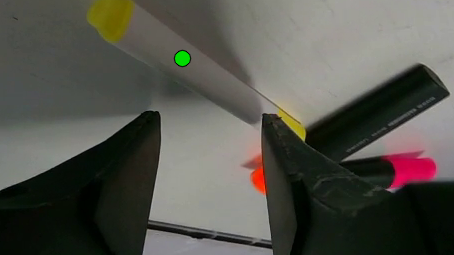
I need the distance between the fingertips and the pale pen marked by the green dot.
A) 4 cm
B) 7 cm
A) 4 cm
